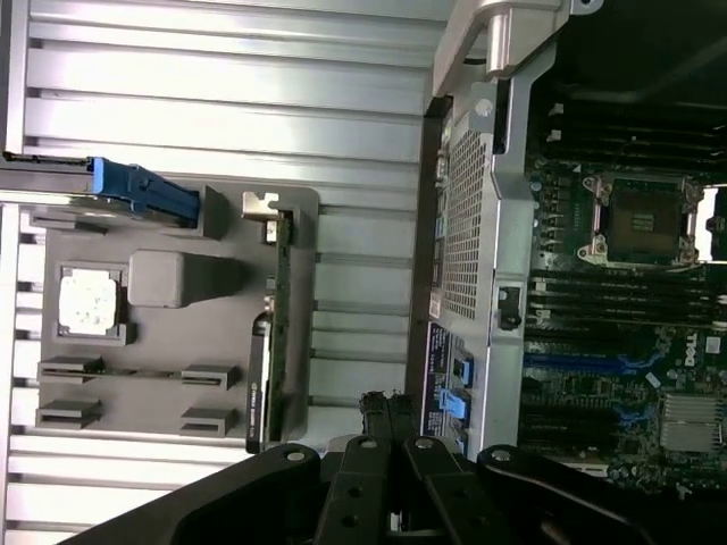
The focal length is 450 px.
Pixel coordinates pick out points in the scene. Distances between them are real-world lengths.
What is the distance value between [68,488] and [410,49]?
18.32 inches

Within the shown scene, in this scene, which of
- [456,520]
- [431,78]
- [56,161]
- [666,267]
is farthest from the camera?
[666,267]

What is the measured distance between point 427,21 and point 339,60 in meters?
0.08

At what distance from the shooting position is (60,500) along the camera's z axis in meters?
0.37

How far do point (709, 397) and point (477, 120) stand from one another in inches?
12.18

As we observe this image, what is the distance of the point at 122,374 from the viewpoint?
345 millimetres

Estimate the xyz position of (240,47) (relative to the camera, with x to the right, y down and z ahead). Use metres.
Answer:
(-0.100, -0.190, 0.365)

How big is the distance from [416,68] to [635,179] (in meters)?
0.20

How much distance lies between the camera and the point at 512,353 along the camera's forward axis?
0.670 feet

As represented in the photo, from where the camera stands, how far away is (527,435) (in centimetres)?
35.7

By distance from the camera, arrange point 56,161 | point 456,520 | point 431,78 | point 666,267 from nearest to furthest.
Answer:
point 456,520, point 56,161, point 431,78, point 666,267

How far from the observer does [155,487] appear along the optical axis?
372mm

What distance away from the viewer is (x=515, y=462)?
10.0 centimetres

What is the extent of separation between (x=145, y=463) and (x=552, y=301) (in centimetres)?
36.0

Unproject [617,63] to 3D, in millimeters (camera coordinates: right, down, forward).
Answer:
(167, -141, 290)

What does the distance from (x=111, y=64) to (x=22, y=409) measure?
0.30m

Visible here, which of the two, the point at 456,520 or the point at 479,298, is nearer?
the point at 456,520

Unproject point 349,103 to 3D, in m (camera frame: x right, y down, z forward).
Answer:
(-0.011, -0.143, 0.367)

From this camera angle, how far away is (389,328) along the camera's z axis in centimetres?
37.2

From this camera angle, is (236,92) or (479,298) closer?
(479,298)

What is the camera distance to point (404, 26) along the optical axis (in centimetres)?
36.6

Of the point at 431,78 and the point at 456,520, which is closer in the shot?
the point at 456,520

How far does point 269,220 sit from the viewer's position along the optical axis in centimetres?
28.5
